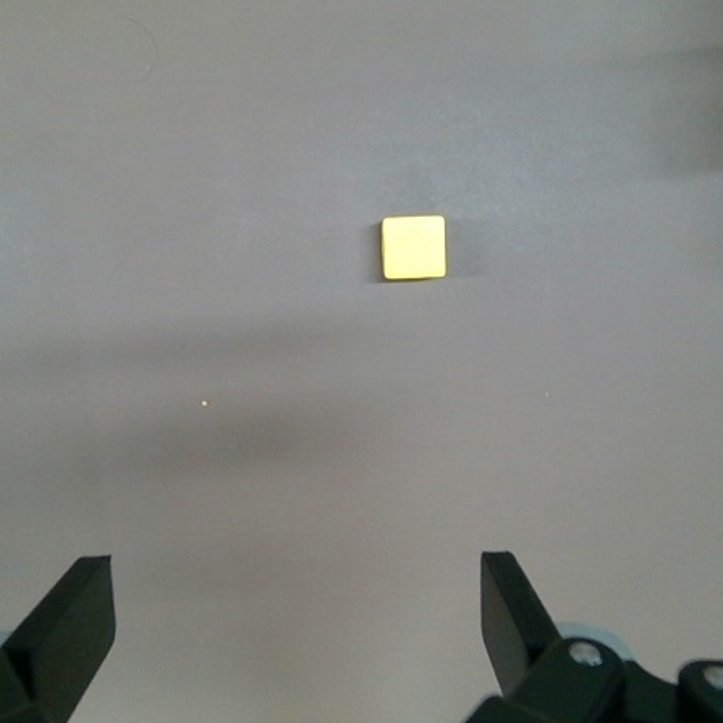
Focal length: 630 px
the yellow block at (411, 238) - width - 5.0 cm
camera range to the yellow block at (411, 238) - 50.0 cm
